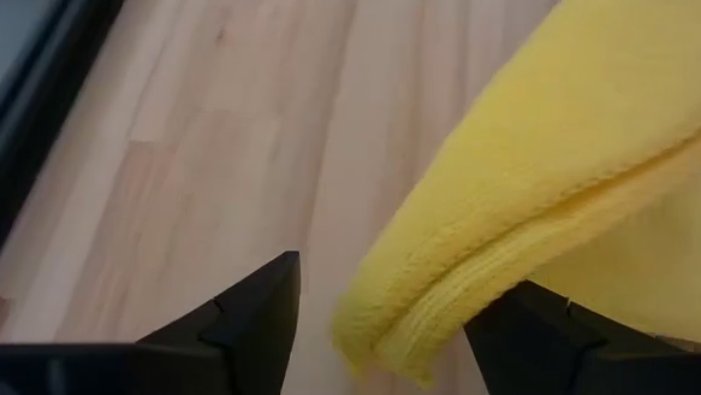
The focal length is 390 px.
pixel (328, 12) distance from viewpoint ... 19.5 centimetres.
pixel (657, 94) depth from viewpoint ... 8.4 centimetres.
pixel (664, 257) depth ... 13.0 centimetres.
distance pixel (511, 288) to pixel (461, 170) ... 3.0 centimetres.
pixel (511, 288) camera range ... 8.1 centimetres.
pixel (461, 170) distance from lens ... 9.5 centimetres.
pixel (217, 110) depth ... 18.0 centimetres.
